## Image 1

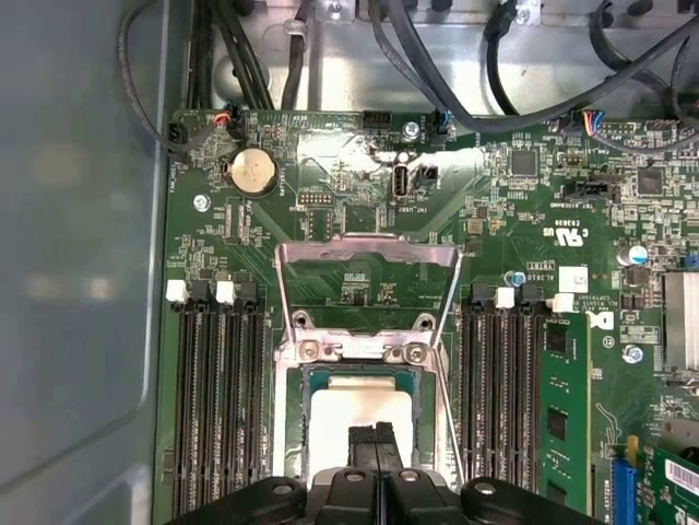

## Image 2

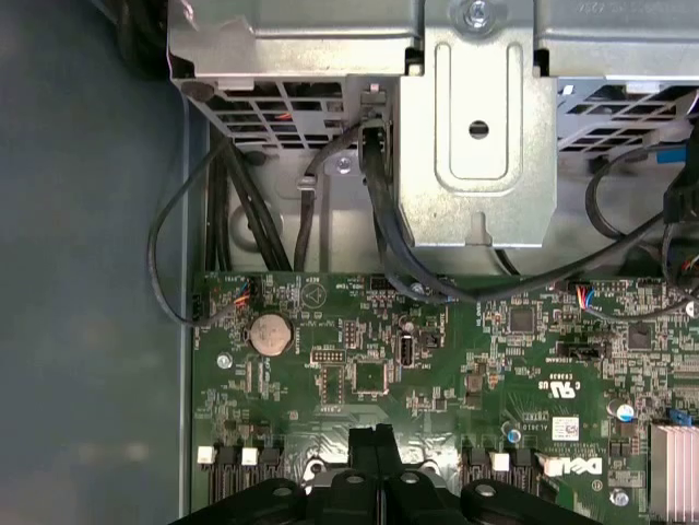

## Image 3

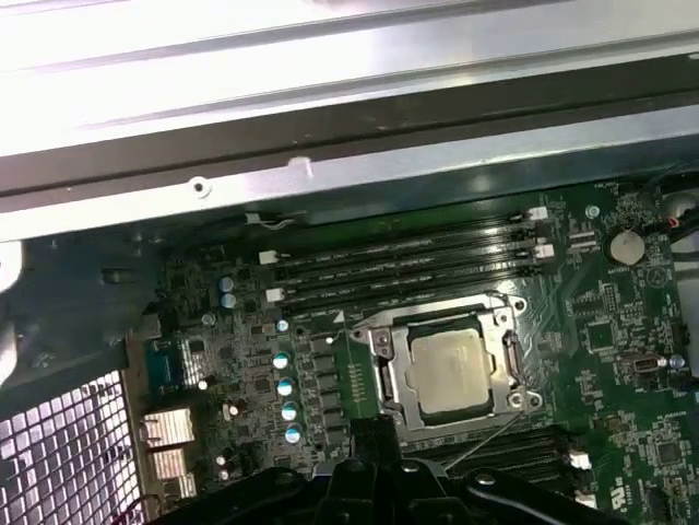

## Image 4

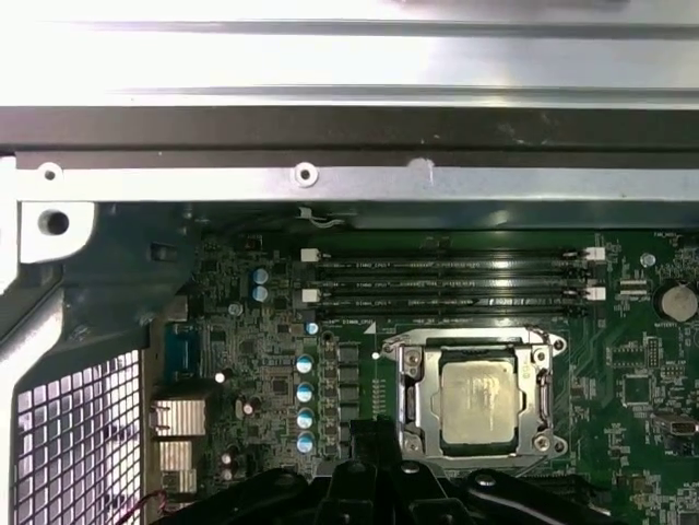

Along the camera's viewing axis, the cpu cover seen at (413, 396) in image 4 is 9.0 in out.
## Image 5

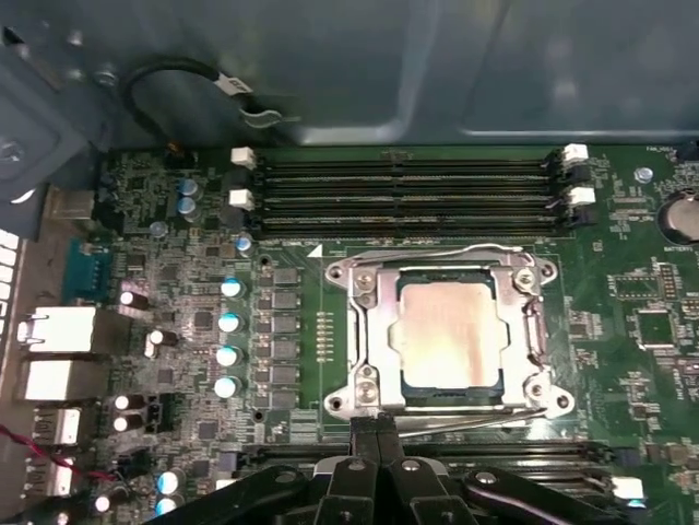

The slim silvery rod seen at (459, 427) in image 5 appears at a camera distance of 6.9 in.
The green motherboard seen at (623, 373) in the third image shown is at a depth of 9.9 in.
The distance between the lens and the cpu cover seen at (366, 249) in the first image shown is 7.5 in.
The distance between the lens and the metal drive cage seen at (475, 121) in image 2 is 5.2 in.
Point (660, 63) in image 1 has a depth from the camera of 7.7 in.
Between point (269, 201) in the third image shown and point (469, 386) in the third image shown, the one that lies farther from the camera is point (469, 386) in the third image shown.
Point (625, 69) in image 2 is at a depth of 5.3 in.
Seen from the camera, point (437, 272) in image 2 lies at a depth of 8.9 in.
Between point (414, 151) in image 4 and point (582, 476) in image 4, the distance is 9.2 in.
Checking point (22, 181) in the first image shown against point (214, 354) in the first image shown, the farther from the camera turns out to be point (214, 354) in the first image shown.
